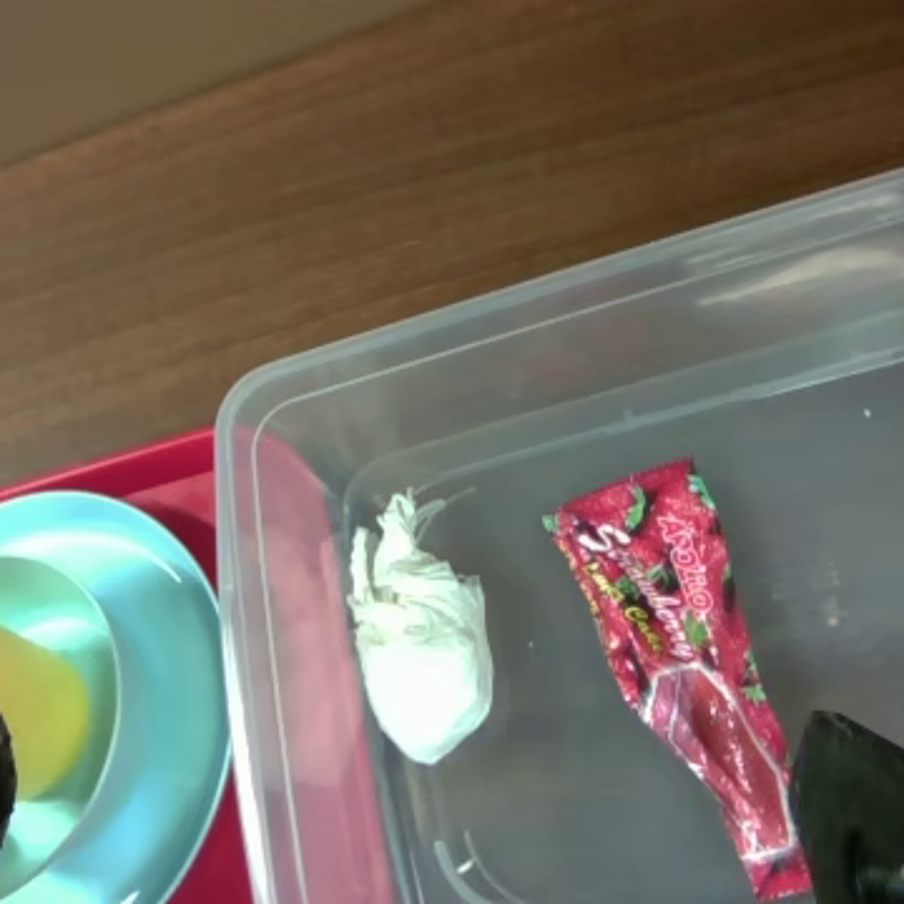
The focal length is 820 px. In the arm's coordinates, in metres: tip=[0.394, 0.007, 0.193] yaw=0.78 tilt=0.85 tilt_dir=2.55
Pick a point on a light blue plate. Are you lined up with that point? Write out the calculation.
Light blue plate: at (121, 862)
Spot straight below the gripper: (538, 776)
Error right in the image: about -0.150 m
Error up in the image: about -0.030 m
Image right, in the arm's axes = (cos(yaw), sin(yaw)) = (cos(0.78), sin(0.78)) = (0.711, 0.703)
Image up, in the arm's axes = (-sin(yaw), cos(yaw)) = (-0.703, 0.711)
Move = error right * image right + error up * image up = -0.150 * (0.711, 0.703) + (-0.030) * (-0.703, 0.711) = (-0.086, -0.127) m
Target = tip + move = (0.394, 0.007) + (-0.086, -0.127) = (0.308, -0.120) m
Distance to move = sqrt((-0.086)^2 + (-0.127)^2) = 0.153 m
Lined up (within 0.02 m)? 0.153 >= 0.02, so no
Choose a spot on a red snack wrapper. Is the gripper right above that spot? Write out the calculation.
Red snack wrapper: at (641, 541)
Spot straight below the gripper: (538, 776)
Error right in the image: about 0.042 m
Error up in the image: about 0.077 m
Image right, in the arm's axes = (cos(yaw), sin(yaw)) = (cos(0.78), sin(0.78)) = (0.711, 0.703)
Image up, in the arm's axes = (-sin(yaw), cos(yaw)) = (-0.703, 0.711)
Move = error right * image right + error up * image up = 0.042 * (0.711, 0.703) + 0.077 * (-0.703, 0.711) = (-0.024, 0.084) m
Target = tip + move = (0.394, 0.007) + (-0.024, 0.084) = (0.370, 0.091) m
Distance to move = sqrt((-0.024)^2 + 0.084^2) = 0.087 m
Lined up (within 0.02 m)? 0.087 >= 0.02, so no
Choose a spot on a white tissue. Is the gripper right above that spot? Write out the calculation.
White tissue: at (413, 601)
Spot straight below the gripper: (538, 776)
Error right in the image: about -0.036 m
Error up in the image: about 0.055 m
Image right, in the arm's axes = (cos(yaw), sin(yaw)) = (cos(0.78), sin(0.78)) = (0.711, 0.703)
Image up, in the arm's axes = (-sin(yaw), cos(yaw)) = (-0.703, 0.711)
Move = error right * image right + error up * image up = -0.036 * (0.711, 0.703) + 0.055 * (-0.703, 0.711) = (-0.064, 0.014) m
Target = tip + move = (0.394, 0.007) + (-0.064, 0.014) = (0.330, 0.021) m
Distance to move = sqrt((-0.064)^2 + 0.014^2) = 0.066 m
Lined up (within 0.02 m)? 0.066 >= 0.02, so no
